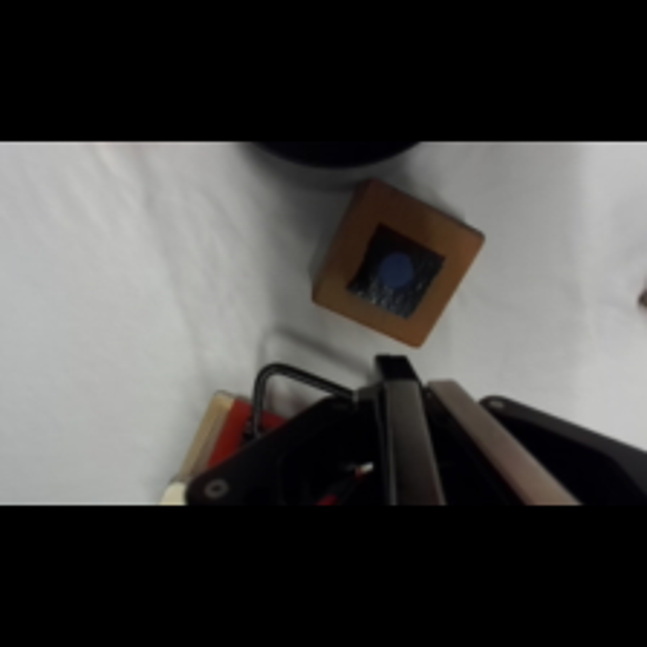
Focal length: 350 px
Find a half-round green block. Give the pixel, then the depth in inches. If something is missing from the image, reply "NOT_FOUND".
NOT_FOUND
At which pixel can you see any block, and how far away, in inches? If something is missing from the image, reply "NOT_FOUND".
(397,264), 9.2 in
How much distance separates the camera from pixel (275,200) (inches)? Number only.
10.1
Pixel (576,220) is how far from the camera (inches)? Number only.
10.4
